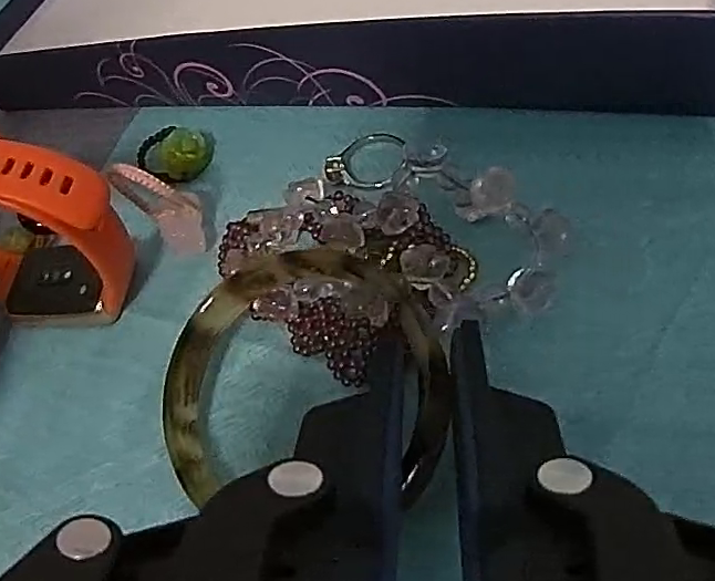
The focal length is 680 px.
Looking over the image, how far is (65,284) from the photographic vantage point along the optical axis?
0.593 feet

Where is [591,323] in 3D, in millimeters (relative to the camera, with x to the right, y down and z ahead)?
(46, 7, 129)

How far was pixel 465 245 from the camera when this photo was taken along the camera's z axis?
0.15m

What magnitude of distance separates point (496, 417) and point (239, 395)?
0.08 metres

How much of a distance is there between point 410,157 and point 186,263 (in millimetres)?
66

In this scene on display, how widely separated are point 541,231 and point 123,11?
225mm

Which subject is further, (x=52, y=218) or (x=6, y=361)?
(x=6, y=361)

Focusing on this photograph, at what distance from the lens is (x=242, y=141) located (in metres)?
0.20

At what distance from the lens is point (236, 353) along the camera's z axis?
0.16m

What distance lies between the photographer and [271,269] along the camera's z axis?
5.99 inches

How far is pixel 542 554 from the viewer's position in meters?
0.07

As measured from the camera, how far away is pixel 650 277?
12.9 cm

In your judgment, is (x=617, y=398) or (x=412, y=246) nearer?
(x=617, y=398)

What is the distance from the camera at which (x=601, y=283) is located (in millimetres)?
132

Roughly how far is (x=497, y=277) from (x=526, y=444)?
0.06m

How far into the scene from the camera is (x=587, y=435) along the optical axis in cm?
11.8

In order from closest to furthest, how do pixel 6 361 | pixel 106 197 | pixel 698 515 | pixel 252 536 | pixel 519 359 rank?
pixel 252 536 → pixel 698 515 → pixel 519 359 → pixel 106 197 → pixel 6 361

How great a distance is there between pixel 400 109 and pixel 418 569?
118 millimetres

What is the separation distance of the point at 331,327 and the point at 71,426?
0.251 feet

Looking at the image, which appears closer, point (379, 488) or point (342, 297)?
point (379, 488)

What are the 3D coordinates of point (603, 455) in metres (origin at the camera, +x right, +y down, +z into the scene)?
(0.043, 0.031, 0.115)

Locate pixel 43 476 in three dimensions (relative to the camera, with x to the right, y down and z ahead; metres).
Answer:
(-0.081, 0.050, 0.158)

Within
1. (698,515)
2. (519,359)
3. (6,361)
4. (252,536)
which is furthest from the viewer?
(6,361)
